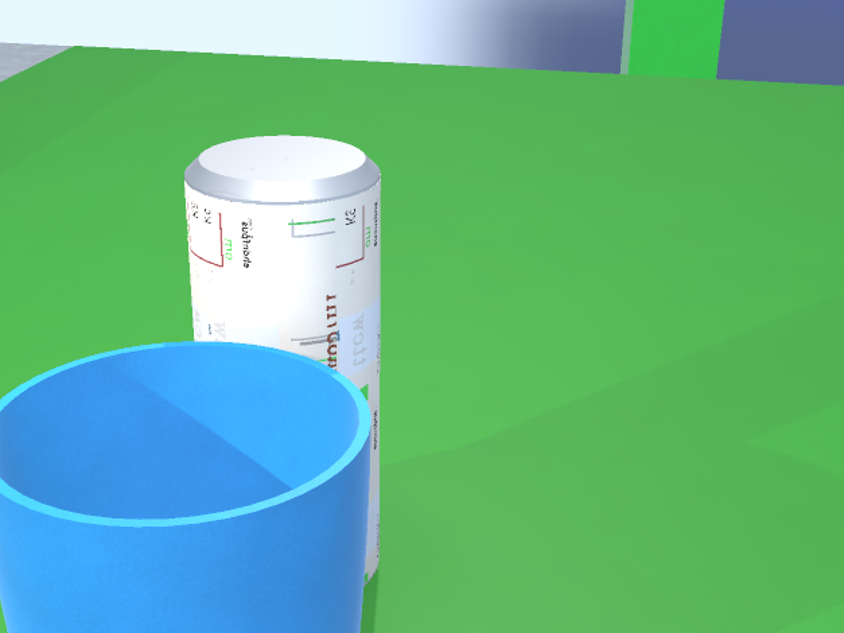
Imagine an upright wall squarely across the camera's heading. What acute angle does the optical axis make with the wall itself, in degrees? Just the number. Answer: 67
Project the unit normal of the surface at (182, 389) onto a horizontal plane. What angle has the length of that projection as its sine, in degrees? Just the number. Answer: 89
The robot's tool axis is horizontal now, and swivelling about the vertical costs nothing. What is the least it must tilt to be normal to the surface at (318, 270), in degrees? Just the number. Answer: 0
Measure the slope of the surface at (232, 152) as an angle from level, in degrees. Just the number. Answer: 0
